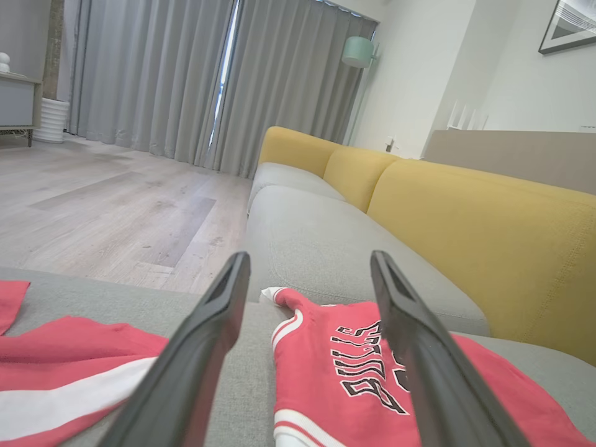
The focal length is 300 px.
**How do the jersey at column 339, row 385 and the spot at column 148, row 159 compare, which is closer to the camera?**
jersey at column 339, row 385

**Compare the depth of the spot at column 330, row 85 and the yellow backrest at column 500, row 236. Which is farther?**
spot at column 330, row 85

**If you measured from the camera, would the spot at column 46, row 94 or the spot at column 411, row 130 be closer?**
spot at column 411, row 130

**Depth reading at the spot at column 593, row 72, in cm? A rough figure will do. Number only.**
119

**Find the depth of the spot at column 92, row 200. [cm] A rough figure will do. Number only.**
163

